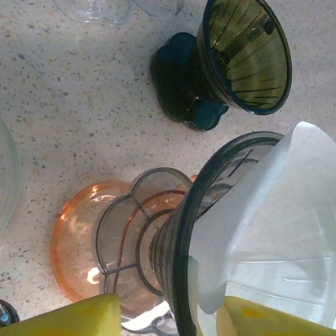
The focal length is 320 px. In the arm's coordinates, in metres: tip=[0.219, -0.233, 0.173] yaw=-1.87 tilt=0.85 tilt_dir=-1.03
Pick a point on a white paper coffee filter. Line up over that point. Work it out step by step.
White paper coffee filter: pixel (295, 221)
Going straight down, the gripper lands at: (29, 266)
Error right in the picture ≈ 0.068 m
Error up in the picture ≈ 0.028 m
Picture right, in the arm's axes = (cos(yaw), sin(yaw)) = (cos(-1.87), sin(-1.87)) = (-0.295, -0.956)
Picture up, in the arm's axes = (-sin(yaw), cos(yaw)) = (0.956, -0.295)
Move = error right × picture right + error up × picture up = 0.068 × (-0.295, -0.956) + 0.028 × (0.956, -0.295) = (0.007, -0.073) m
Goal = tip + move = (0.219, -0.233) + (0.007, -0.073) = (0.226, -0.306) m
Length of the move = √(0.007² + (-0.073)²) = 0.073 m
Lined up already (within 0.02 m)? 0.073 ≥ 0.02, so no
